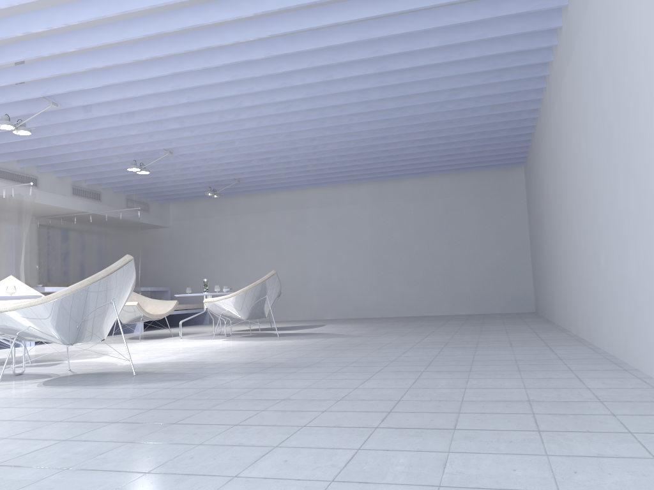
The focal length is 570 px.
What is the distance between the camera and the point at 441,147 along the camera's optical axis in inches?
320

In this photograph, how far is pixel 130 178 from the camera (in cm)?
913

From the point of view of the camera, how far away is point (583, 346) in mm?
3954

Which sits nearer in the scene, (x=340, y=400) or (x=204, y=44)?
(x=340, y=400)

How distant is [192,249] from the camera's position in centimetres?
1158

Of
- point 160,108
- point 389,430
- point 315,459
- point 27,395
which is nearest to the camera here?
point 315,459

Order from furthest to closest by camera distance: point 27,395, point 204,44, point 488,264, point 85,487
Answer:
point 488,264
point 204,44
point 27,395
point 85,487

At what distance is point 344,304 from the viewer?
10.6m

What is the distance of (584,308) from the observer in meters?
4.38

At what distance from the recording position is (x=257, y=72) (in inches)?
202

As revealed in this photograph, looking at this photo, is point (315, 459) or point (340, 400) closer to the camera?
point (315, 459)

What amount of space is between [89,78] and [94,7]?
4.51 feet

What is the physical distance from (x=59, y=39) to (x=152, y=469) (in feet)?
13.3

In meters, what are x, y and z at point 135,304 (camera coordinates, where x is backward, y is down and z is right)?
(-6.73, 0.71, -2.28)

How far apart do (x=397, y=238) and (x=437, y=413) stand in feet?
27.8

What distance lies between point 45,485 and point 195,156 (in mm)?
6984

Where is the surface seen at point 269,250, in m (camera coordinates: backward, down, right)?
(-11.11, 0.11, -1.13)

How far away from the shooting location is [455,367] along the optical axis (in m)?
3.19

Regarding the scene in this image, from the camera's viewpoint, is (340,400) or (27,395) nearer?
(340,400)

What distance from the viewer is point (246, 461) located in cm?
153

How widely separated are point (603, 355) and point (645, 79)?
1.79 m

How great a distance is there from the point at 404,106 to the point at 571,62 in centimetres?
226

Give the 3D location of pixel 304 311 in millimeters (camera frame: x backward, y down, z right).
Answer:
(-10815, 1274, -433)
